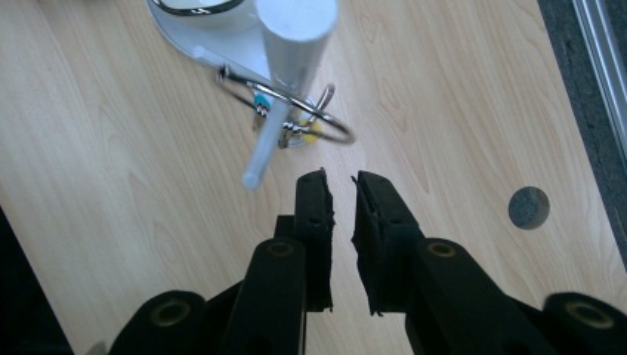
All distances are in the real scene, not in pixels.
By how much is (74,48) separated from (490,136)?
43.5 centimetres

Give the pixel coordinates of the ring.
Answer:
(326, 129)

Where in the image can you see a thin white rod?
(266, 145)

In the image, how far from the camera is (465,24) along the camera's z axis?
340mm

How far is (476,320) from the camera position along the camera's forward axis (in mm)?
51

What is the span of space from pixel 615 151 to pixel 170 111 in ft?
4.39

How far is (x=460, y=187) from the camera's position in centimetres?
35.2

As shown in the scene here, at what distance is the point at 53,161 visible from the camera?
0.31 metres

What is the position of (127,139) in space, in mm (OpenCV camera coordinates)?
(-185, -37, 319)

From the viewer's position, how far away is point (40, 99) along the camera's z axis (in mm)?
310

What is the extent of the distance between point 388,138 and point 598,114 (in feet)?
3.60

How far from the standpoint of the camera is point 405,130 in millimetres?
342

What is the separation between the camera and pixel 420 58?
338 millimetres

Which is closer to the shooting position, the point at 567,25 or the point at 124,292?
the point at 124,292

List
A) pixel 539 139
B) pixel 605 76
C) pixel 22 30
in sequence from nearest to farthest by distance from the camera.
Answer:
1. pixel 22 30
2. pixel 539 139
3. pixel 605 76

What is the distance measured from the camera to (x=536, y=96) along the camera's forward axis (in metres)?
0.35

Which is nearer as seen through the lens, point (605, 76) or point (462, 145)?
point (462, 145)

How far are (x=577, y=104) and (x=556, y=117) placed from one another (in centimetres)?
89.8

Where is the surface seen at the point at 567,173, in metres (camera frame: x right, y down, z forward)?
(0.288, -0.004, 0.362)
